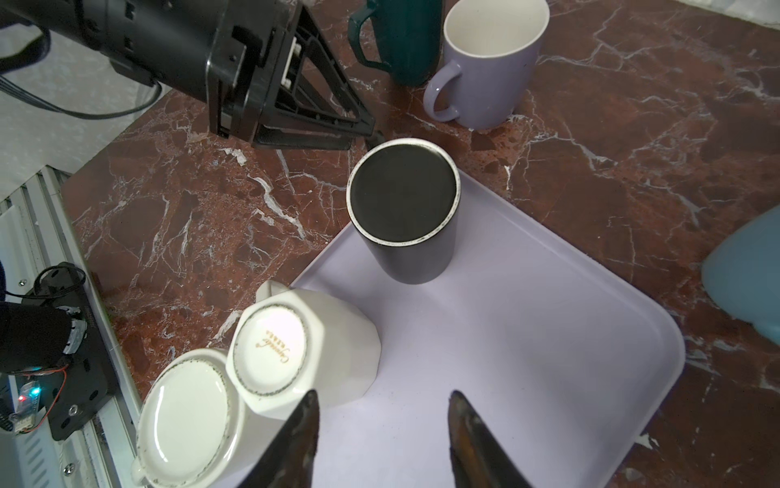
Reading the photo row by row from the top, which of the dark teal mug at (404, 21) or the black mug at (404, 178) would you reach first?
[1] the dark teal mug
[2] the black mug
[1] the dark teal mug
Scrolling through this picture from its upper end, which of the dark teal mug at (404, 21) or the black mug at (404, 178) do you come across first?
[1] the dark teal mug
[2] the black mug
[1] the dark teal mug
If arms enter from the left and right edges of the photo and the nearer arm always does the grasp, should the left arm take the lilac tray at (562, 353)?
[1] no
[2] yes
[1] no
